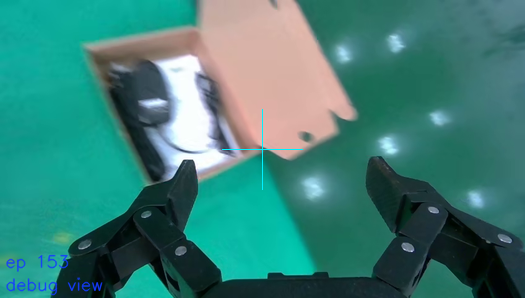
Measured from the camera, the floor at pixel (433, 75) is 85 cm away.
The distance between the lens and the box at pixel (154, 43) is 45 cm.
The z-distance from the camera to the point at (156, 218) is 10 cm.
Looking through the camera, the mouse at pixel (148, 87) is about 43 cm away.
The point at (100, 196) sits 39 cm from the camera.
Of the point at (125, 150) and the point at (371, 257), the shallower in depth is the point at (125, 150).
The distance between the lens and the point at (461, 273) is 10 cm.
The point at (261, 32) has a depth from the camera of 51 cm.
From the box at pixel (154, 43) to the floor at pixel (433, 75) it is 83 cm.
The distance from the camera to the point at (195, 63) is 50 cm.
